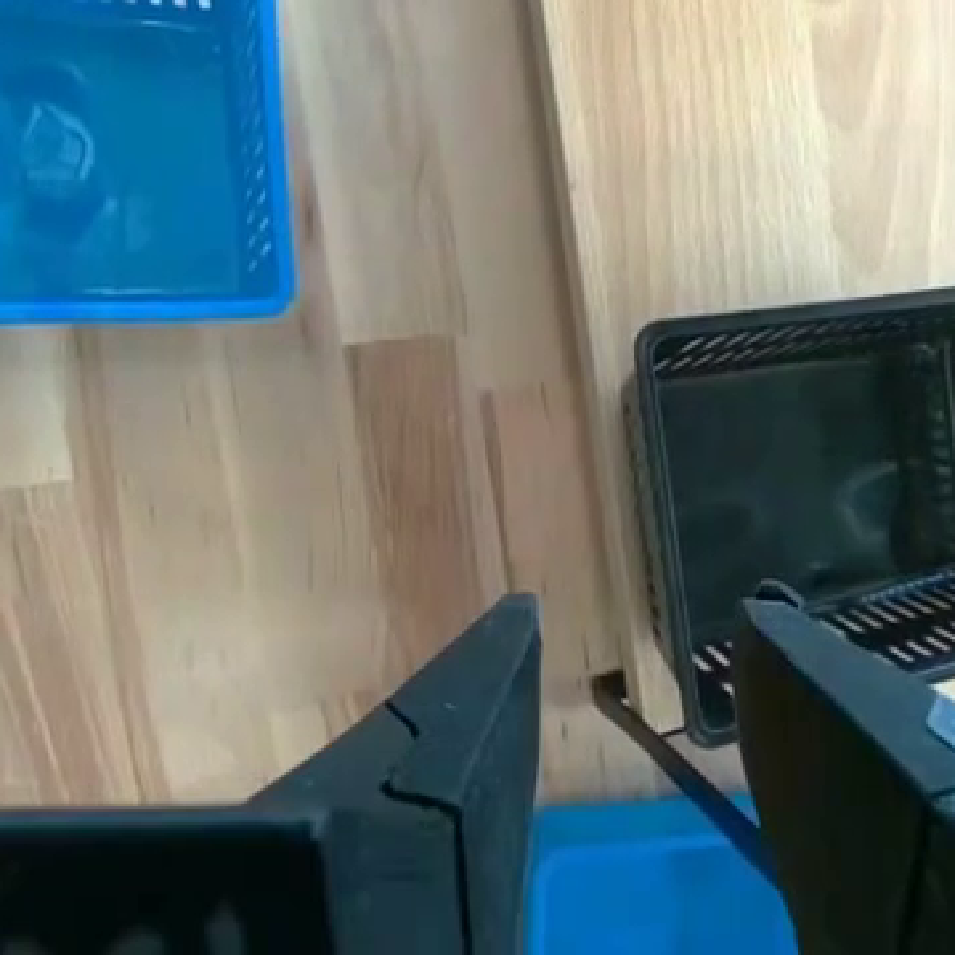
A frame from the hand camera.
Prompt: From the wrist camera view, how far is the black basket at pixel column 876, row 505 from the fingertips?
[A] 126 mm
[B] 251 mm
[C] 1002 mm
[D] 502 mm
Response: [B]

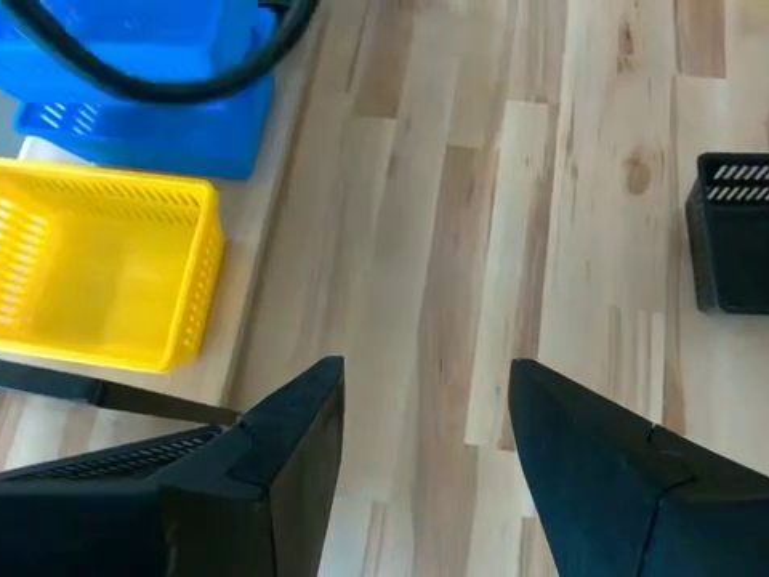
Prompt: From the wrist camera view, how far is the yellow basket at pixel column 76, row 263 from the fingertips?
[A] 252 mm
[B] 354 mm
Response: [B]

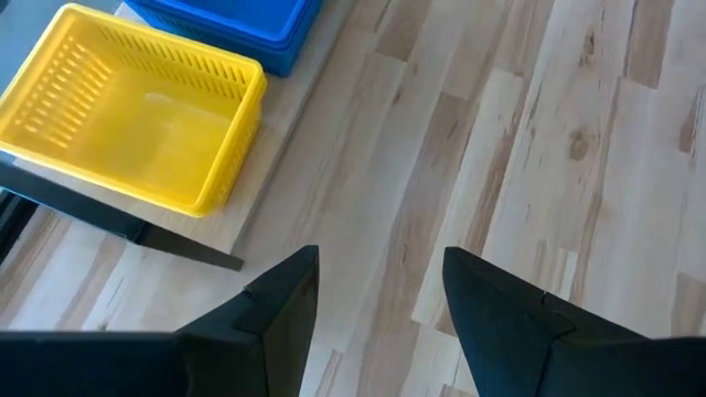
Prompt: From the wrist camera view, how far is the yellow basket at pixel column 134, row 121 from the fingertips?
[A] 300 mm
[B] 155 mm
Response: [A]

